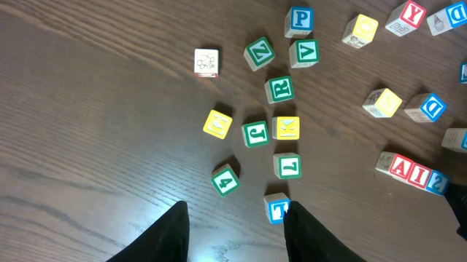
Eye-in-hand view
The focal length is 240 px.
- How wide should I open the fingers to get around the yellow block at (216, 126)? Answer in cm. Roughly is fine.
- 3 centimetres
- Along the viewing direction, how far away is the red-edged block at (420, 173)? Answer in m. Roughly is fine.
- 0.33 metres
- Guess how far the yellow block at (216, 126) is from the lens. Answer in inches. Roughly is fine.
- 12 inches
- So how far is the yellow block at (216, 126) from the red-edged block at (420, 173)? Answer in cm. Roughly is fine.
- 29 centimetres
